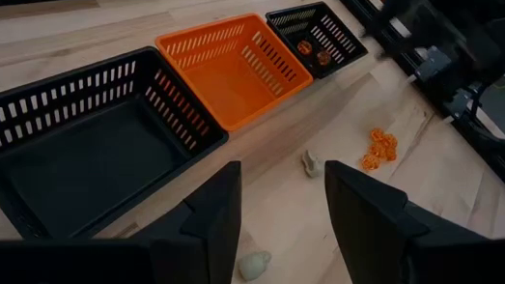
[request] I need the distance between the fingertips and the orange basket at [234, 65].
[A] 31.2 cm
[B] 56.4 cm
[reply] A
